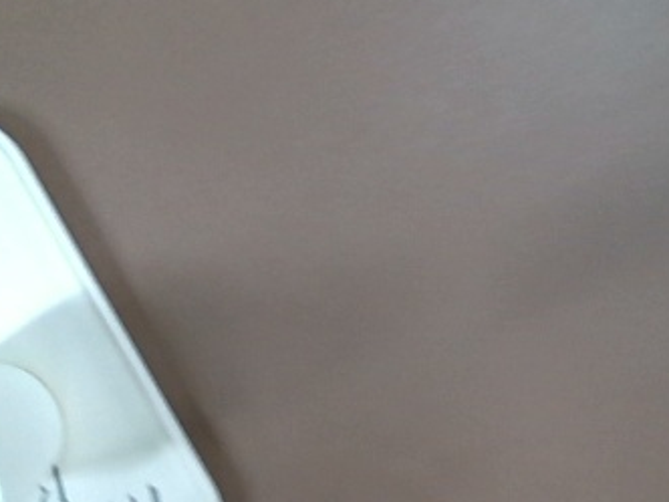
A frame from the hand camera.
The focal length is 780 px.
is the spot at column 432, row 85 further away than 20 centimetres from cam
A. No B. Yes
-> B. Yes
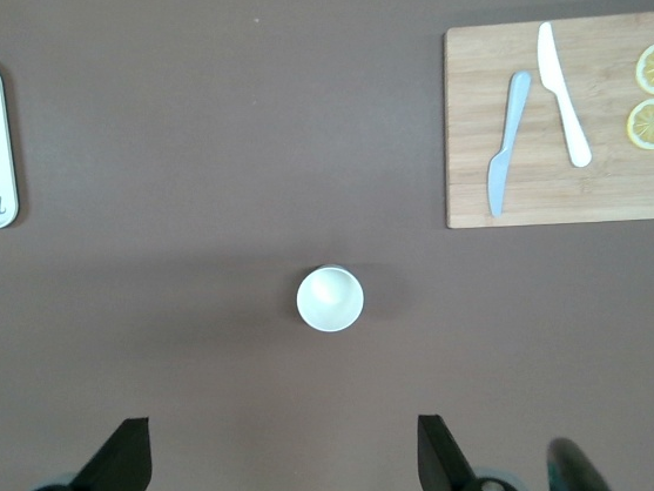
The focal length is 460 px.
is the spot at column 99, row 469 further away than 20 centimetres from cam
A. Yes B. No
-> B. No
